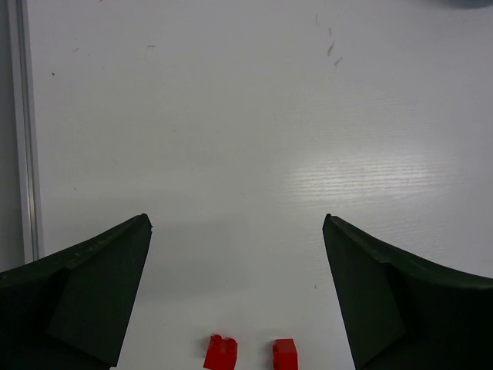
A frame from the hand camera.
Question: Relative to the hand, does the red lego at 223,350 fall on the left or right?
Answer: left

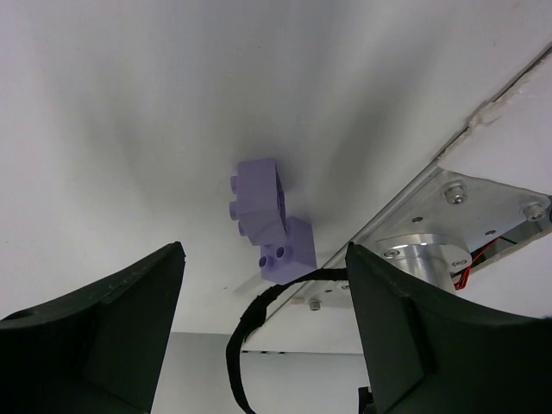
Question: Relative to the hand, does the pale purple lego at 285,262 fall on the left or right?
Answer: right

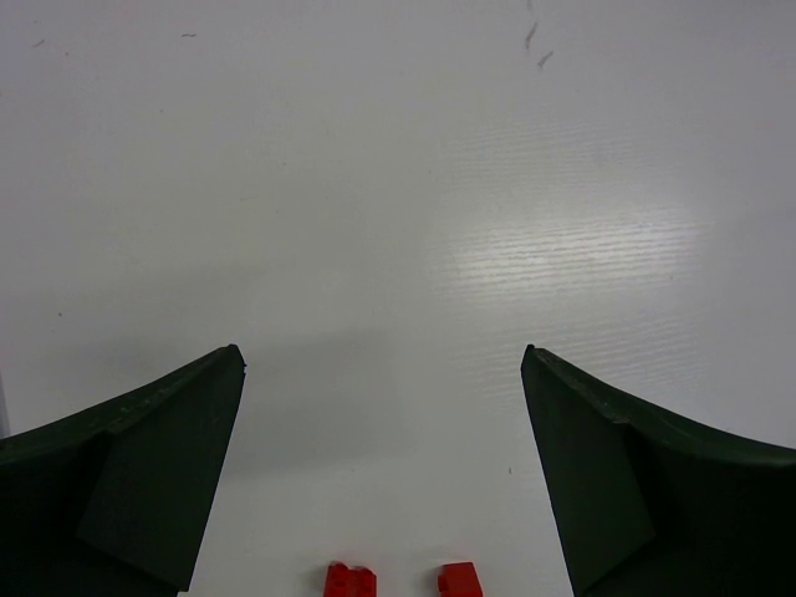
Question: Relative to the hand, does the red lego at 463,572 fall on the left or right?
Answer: right

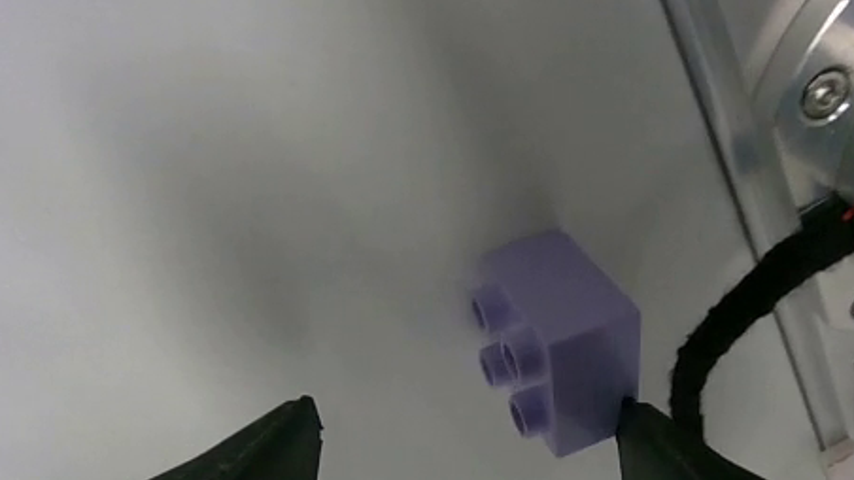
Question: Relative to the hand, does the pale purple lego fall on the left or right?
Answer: right

